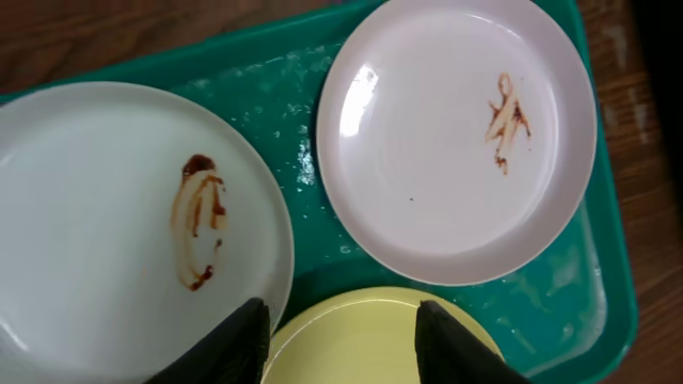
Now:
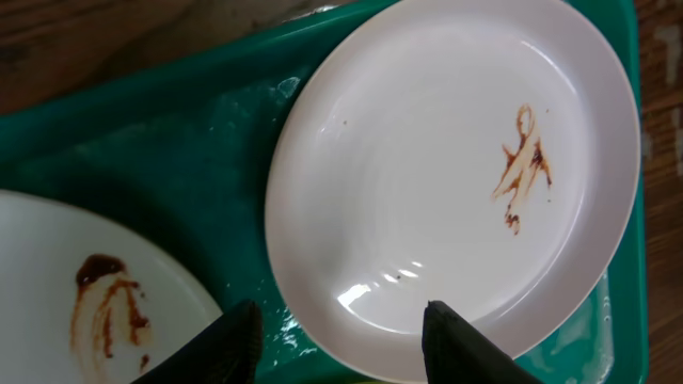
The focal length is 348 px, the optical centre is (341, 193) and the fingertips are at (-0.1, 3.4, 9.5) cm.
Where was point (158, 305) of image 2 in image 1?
[234, 199]
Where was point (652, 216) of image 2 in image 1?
[625, 177]
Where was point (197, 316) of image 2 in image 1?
[261, 213]
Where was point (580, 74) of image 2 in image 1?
[545, 54]
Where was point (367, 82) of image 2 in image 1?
[385, 50]
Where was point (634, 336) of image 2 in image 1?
[623, 292]
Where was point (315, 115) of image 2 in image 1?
[350, 70]
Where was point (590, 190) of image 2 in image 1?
[563, 144]
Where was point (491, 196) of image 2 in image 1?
[482, 140]
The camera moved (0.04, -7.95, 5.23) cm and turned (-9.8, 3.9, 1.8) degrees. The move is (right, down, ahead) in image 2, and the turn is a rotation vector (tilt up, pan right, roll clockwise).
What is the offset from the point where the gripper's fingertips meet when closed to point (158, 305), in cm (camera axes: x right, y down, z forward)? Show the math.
Same point in image 1: (234, 199)
Lens distortion: small
With the camera's turn undone = (234, 199) rotated by (9.8, -3.9, -1.8) degrees = (205, 142)
Shift in y = 142 - 305 = -163 px
Pixels from centre = 142 - 193 = -51 px
Depth = (focal length * move down - pixels from centre * move ahead) / shift = (348 * (-7.95) - (-51) * 5.23) / (-163) = (-2766.6 - (-266.73)) / (-163) = -2499.87 / (-163) = 15.3 cm
Right of the camera = (x - centre x) * depth / focal length = (158 - 341) * 15.3 / 348 = -8.0 cm
Down from the camera = (y - centre y) * depth / focal length = (305 - 193) * 15.3 / 348 = 4.9 cm
From the fingertips = (right, down, depth) - fingertips = (-8.0, 4.9, 15.3) - (-0.1, 3.4, 9.5) = (-7.9, 1.5, 5.8) cm
Is that point where the fingertips would close? no
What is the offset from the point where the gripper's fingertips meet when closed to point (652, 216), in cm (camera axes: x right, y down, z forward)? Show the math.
Same point in image 1: (625, 177)
Lens distortion: small
With the camera's turn undone = (625, 177) rotated by (9.8, -3.9, -1.8) degrees = (592, 110)
Shift in y = 110 - 216 = -106 px
Pixels from centre = 110 - 193 = -83 px
Depth = (focal length * move down - pixels from centre * move ahead) / shift = (348 * (-7.95) - (-83) * 5.23) / (-106) = (-2766.6 - (-434.09)) / (-106) = -2332.51 / (-106) = 22.0 cm
Right of the camera ≈ 19.9 cm
Down from the camera ≈ 1.5 cm
From the fingertips = (right, down, depth) - fingertips = (19.9, 1.5, 22.0) - (-0.1, 3.4, 9.5) = (20.0, -1.9, 12.5) cm
Is that point where the fingertips would close? no
